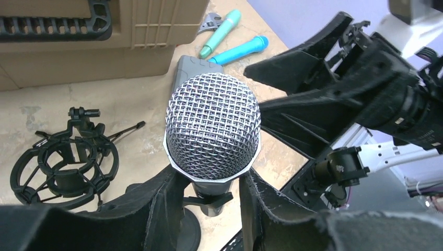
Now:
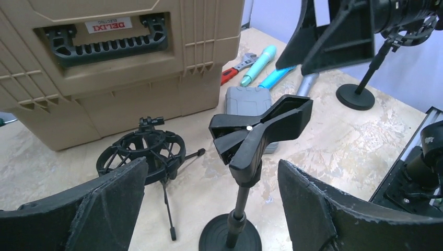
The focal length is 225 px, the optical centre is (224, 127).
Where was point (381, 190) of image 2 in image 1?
[291, 182]
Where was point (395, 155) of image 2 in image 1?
hidden
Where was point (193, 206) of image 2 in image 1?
[124, 180]
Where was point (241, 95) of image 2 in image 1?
[193, 69]
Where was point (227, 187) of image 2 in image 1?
[161, 164]
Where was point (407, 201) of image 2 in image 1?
[306, 194]
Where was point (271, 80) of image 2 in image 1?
[229, 56]
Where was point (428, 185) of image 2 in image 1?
[324, 183]
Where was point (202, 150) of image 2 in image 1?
[142, 123]
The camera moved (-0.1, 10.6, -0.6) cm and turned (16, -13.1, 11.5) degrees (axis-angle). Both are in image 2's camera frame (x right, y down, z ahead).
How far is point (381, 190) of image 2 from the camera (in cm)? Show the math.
Same point in image 1: (291, 182)
Lens distortion: small
Corrected for the turn = (291, 182) rotated by (-16, 13.1, -11.5) degrees = (384, 242)
Disparity in y = 242 − 190 = 52 px
Pixels from centre = 242 − 127 = 115 px
Depth = (focal length × move down − pixels from centre × move ahead) / disparity = (225 × 10.6 − 115 × (-0.6)) / 52 = (2385 − (-69)) / 52 = 2454 / 52 = 47.2 cm
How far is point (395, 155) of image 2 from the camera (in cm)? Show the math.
Same point in image 1: hidden, so can't triangulate
Depth by eye ≈ 54.5 cm
